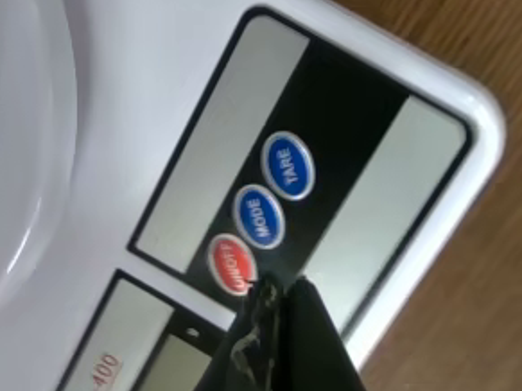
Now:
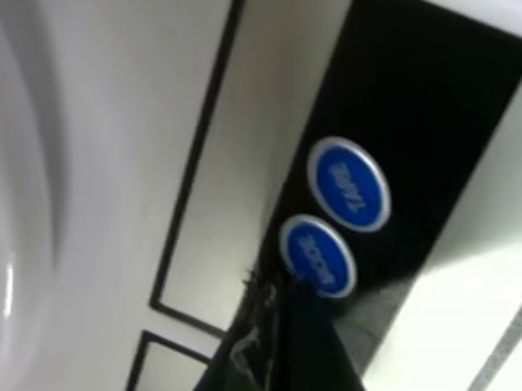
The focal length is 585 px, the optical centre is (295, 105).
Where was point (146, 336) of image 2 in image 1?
[118, 273]
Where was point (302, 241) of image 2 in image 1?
[250, 203]
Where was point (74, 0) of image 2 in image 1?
[119, 19]
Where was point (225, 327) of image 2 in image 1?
[182, 267]
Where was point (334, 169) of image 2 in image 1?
[280, 153]
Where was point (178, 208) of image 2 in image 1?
[165, 173]
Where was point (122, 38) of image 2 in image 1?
[150, 49]
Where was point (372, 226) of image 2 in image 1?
[299, 196]
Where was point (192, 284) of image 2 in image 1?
[164, 231]
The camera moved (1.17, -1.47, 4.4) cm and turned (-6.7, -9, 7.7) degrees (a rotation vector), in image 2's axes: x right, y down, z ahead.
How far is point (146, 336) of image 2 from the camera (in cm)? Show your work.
Match in image 1: (118, 273)
Lens distortion: small
With the camera's turn undone = (118, 273) rotated by (6.7, 9, -7.7) degrees = (236, 212)
Parallax in y = 212 - 336 = -124 px
Pixels from centre = 212 - 105 = 107 px
Depth = (focal length · move down - pixels from centre · move ahead) / parallax = (585 · (-1.47) - 107 · 4.4) / (-124) = (-859.95 - 470.8) / (-124) = -1330.75 / (-124) = 10.7 cm
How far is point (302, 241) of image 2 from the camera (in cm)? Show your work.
Match in image 1: (250, 203)
Lens distortion: small
With the camera's turn undone = (250, 203) rotated by (6.7, 9, -7.7) degrees = (351, 133)
Parallax in y = 133 - 241 = -108 px
Pixels from centre = 133 - 105 = 28 px
Depth = (focal length · move down - pixels from centre · move ahead) / parallax = (585 · (-1.47) - 28 · 4.4) / (-108) = (-859.95 - 123.2) / (-108) = -983.15 / (-108) = 9.1 cm
